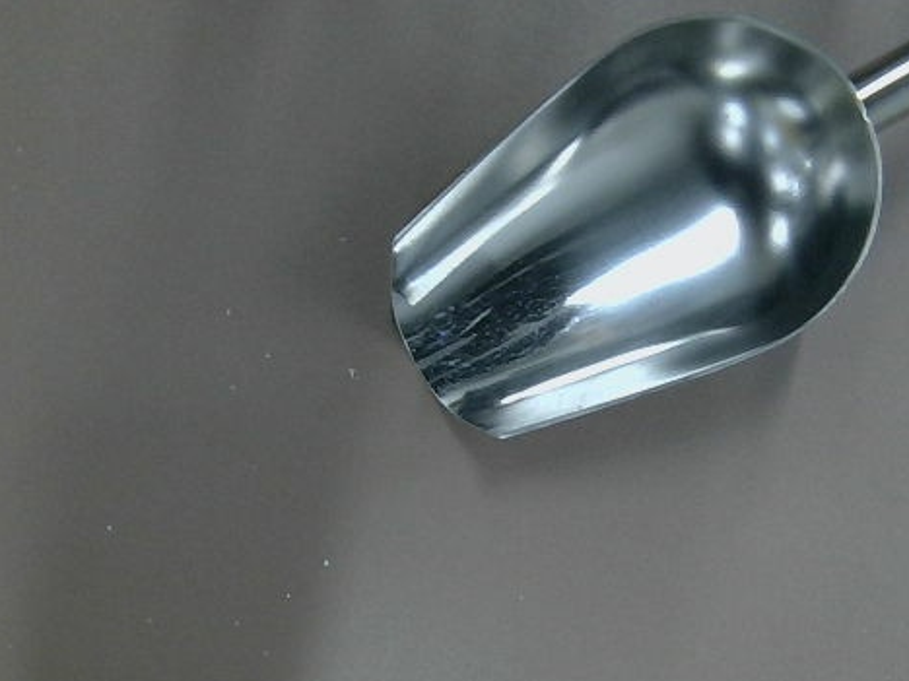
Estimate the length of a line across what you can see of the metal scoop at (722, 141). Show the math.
Actual span ≈ 9.3 cm
Edges: (632, 38), (845, 282)
Span in pixels = sqrt((845 - 632)^2 + (282 - 38)^2) = 324 px
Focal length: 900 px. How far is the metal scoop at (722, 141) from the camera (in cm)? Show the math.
Depth = focal length * actual span / span in pixels = 900 * 9.3 / 324 = 25.8 cm
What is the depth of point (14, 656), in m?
0.292
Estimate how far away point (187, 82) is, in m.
0.287
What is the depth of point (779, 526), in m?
0.301
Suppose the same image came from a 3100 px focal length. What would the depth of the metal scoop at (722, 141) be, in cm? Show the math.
Depth = focal length * actual span / span in pixels = 3100 * 9.3 / 324 = 89.0 cm
